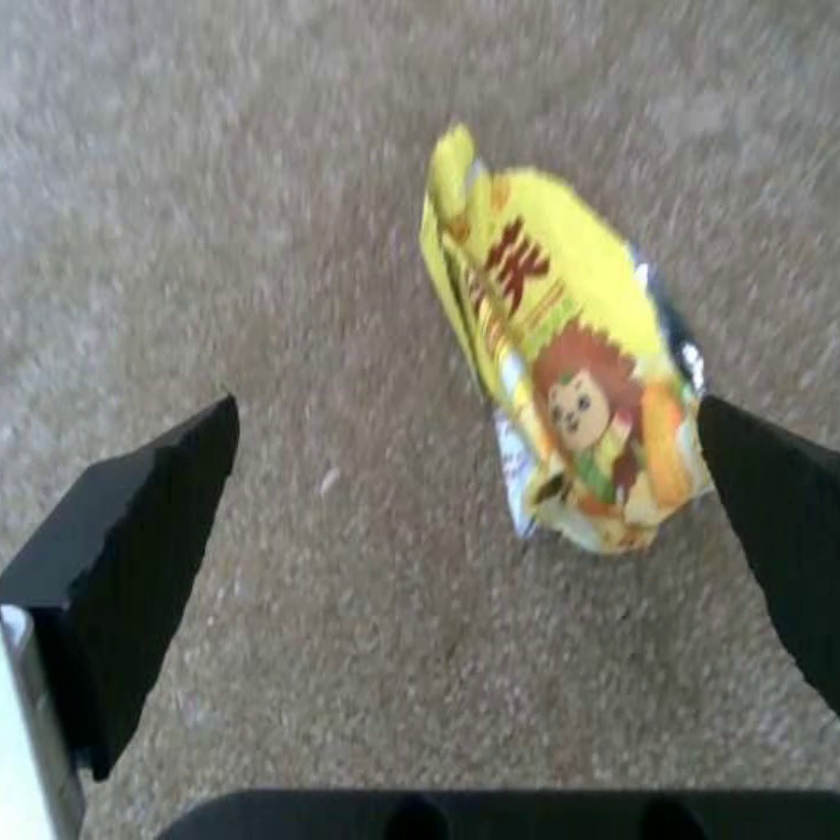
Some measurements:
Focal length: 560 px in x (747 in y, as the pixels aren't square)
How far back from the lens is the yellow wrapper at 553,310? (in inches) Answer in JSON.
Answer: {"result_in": 6.5}
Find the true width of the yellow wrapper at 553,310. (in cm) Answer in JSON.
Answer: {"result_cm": 5.6}
